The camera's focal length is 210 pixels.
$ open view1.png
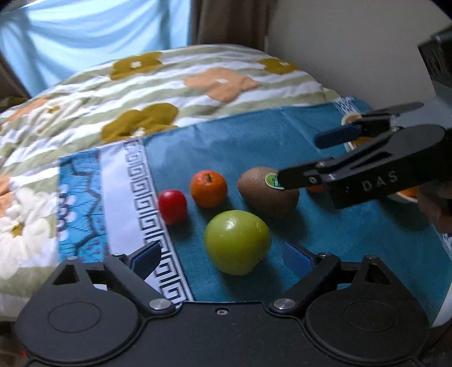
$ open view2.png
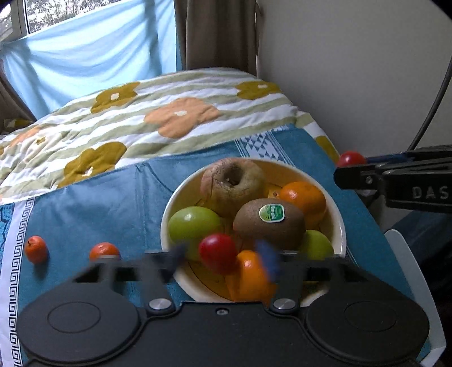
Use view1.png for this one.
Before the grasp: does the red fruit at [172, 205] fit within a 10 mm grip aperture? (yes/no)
no
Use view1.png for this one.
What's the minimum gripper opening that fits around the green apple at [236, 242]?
About 53 mm across.
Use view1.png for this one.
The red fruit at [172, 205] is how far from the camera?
198 mm.
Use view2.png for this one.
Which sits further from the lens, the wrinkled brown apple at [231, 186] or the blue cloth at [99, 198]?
The blue cloth is more distant.
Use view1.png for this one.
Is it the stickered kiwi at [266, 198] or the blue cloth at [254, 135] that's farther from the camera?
The more distant is the blue cloth.
